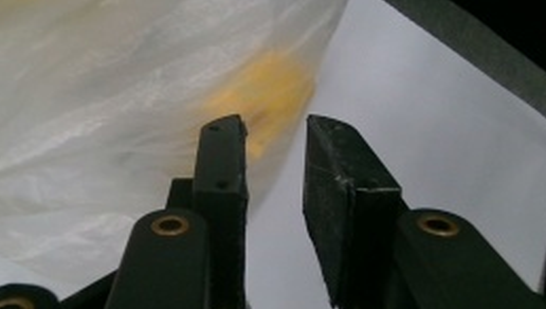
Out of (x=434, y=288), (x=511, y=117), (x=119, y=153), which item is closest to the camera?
(x=434, y=288)

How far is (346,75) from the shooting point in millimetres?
424

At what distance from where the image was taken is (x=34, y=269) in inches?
10.68

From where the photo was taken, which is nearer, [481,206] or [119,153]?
[119,153]

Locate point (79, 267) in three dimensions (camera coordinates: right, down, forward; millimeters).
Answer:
(-123, 72, 281)

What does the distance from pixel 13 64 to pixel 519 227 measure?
0.440 metres

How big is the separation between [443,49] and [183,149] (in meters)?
0.307

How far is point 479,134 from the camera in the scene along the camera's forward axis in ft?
1.520

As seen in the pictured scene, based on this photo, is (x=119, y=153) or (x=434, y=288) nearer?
(x=434, y=288)

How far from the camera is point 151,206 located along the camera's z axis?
0.310m

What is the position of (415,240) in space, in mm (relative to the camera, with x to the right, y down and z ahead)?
(22, 13, 73)

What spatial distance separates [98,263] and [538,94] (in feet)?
5.099

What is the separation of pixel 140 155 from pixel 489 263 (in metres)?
0.274

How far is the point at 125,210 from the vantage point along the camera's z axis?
30.3 cm

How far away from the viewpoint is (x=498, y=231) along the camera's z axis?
16.82 inches

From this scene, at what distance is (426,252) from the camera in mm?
70

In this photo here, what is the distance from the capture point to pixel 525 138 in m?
0.486

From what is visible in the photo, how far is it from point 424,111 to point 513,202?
0.382ft

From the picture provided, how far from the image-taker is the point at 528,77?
1.512m

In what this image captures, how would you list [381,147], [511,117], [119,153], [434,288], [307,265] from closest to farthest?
[434,288], [119,153], [307,265], [381,147], [511,117]

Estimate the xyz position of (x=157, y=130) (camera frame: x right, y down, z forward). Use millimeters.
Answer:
(-82, -17, 320)

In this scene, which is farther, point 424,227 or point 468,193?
point 468,193

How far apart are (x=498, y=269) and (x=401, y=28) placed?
0.443 metres
